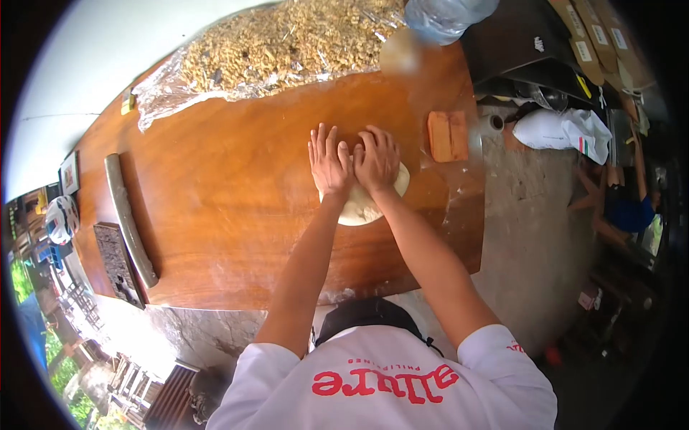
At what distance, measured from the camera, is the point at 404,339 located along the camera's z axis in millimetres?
310

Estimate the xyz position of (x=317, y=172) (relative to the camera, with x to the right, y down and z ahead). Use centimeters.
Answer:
(-5.8, -9.0, 47.9)

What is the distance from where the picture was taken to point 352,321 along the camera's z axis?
50.1cm

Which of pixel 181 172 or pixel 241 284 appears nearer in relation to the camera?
pixel 181 172

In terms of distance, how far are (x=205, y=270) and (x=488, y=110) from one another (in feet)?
5.877

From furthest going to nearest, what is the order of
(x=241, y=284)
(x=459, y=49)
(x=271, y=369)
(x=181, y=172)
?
(x=241, y=284) > (x=181, y=172) > (x=459, y=49) > (x=271, y=369)

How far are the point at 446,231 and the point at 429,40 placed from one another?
526 mm

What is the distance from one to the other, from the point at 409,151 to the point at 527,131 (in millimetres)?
1322

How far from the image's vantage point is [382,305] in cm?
52.2

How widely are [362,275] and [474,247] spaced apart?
35.9 cm

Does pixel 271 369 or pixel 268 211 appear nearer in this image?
pixel 271 369

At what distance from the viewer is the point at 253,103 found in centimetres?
46.9

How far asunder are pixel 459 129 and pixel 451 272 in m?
0.380

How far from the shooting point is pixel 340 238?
0.583 m

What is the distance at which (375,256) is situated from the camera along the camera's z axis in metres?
0.594

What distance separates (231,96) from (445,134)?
546 millimetres

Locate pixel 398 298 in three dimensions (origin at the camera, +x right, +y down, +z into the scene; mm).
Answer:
(164, 258, 620)

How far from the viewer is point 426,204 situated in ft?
1.836

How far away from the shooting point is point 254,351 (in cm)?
22.3

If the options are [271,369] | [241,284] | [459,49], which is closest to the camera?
[271,369]

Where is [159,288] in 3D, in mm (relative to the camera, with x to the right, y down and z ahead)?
(-749, 306, 621)

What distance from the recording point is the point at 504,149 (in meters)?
1.245

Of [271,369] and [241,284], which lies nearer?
[271,369]
